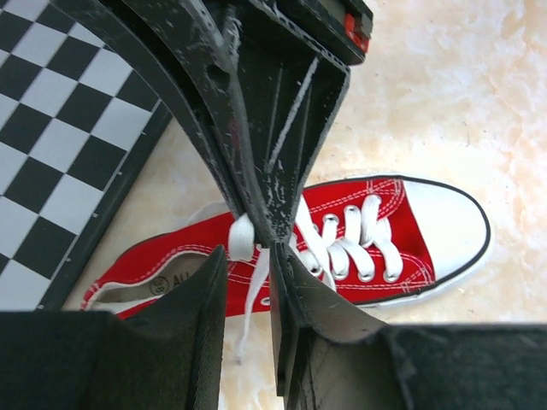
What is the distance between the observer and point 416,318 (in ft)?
0.848

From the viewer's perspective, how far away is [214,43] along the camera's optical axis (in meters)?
0.101

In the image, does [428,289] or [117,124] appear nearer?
[428,289]

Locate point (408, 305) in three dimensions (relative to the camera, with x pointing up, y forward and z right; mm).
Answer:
(-69, 259, 92)

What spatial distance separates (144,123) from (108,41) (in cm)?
16.8

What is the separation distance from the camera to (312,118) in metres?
0.158

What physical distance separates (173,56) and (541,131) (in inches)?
11.70

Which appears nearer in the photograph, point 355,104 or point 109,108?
point 109,108

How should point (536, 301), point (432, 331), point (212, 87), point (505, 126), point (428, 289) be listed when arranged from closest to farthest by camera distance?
point (432, 331) < point (212, 87) < point (428, 289) < point (536, 301) < point (505, 126)

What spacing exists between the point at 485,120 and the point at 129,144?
27.7 cm

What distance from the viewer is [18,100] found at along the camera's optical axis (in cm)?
28.7

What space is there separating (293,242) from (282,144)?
7.6 cm

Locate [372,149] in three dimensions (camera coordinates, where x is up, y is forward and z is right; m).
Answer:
(0.043, 0.292, 0.076)

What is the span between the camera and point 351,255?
8.35 inches

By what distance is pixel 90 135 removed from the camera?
0.277m

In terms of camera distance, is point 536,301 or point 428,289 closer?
point 428,289

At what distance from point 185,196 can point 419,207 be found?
0.167 m

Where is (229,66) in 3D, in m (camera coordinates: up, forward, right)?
(0.041, 0.109, -0.013)

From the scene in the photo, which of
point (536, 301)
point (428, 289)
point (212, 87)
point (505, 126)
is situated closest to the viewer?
point (212, 87)

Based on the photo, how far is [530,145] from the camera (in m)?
0.291

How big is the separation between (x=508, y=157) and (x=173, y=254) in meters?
0.257

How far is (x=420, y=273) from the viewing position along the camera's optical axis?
22.2 centimetres

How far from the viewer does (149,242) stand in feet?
0.783
